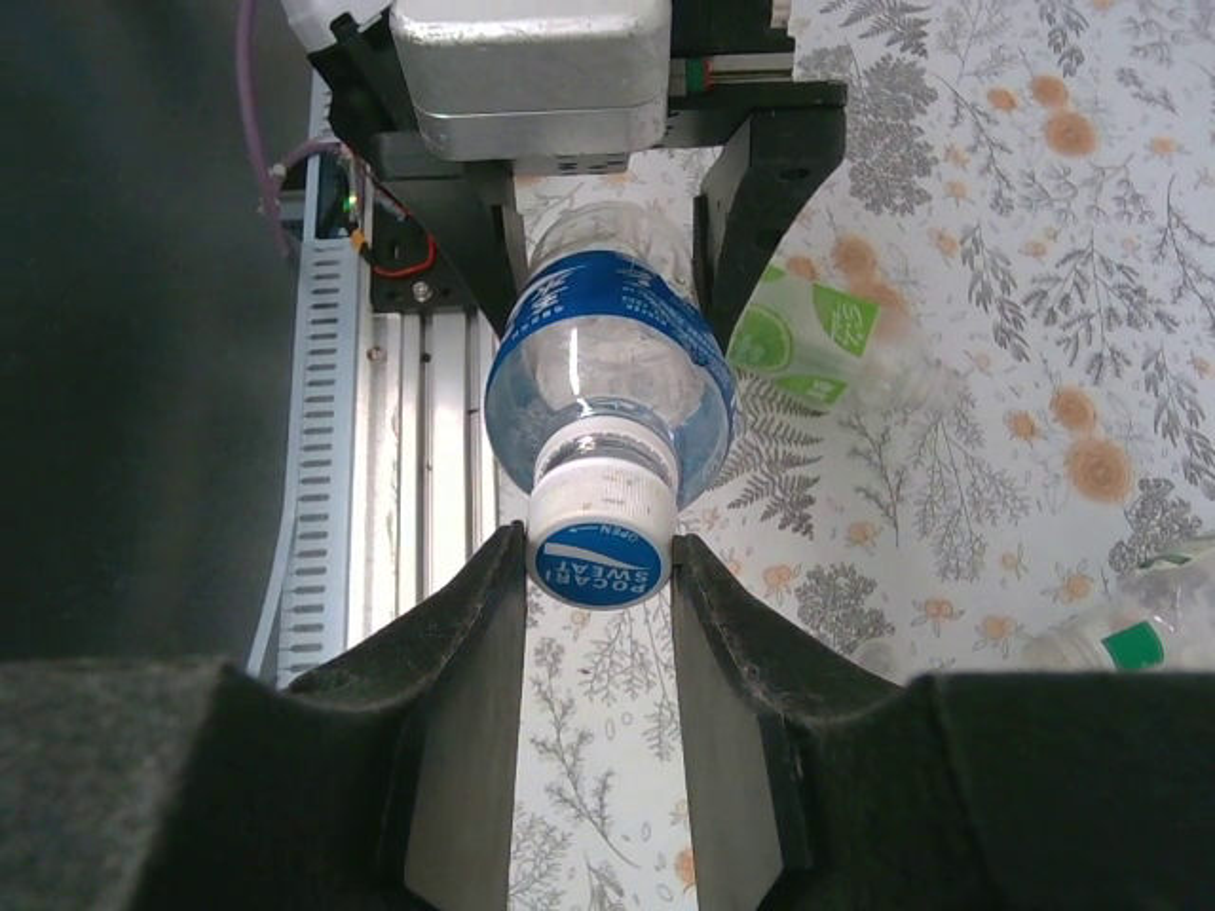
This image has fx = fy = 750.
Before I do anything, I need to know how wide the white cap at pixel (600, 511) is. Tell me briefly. To fit around the white cap at pixel (600, 511), the fingers should spread 2.9 cm.
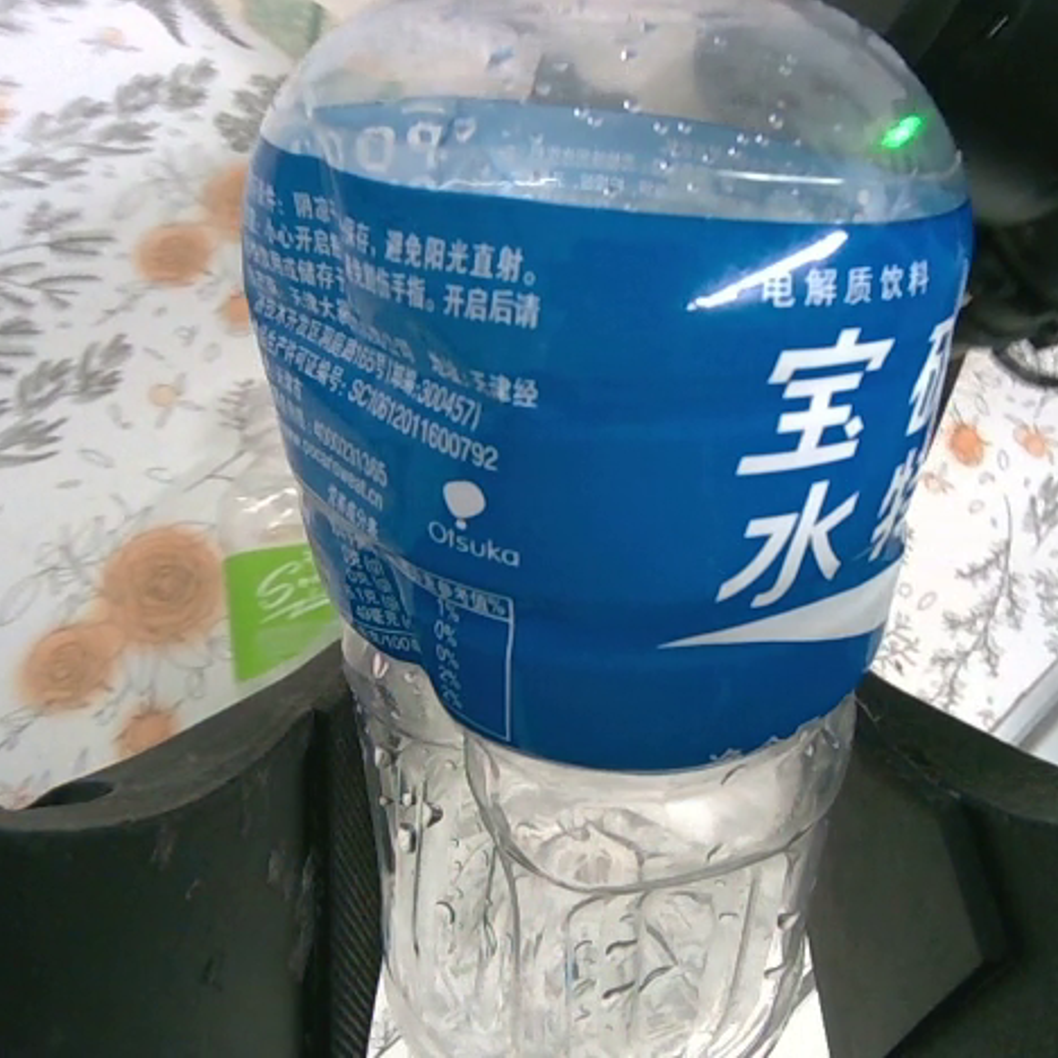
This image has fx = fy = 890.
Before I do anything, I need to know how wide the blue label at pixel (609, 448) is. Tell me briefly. To fit around the blue label at pixel (609, 448), the fingers should spread 5.3 cm.
